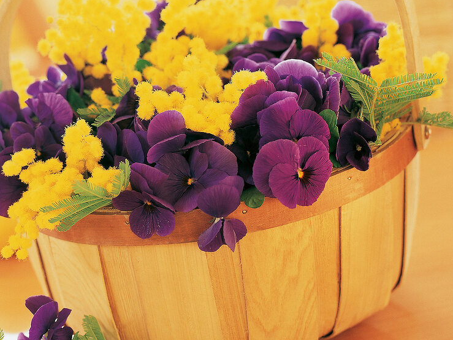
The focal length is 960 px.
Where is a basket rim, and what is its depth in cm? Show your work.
Pixel: (254, 218)
Edge pixels: (41, 232), (415, 153)
Span in the image = √((415 - 41)² + (232 - 153)²) = 382 px
Physical span ≈ 24.1 cm
Distance from the camera = focal length × physical span / span in the image = 960 × 24.1 / 382 = 60.6 cm
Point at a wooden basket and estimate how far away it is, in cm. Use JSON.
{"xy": [277, 246], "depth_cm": 60.4}
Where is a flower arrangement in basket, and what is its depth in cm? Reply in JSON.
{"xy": [189, 108], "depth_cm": 57.8}
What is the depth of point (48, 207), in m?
0.58
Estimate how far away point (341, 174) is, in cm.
60.2
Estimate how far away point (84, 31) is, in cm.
69.8
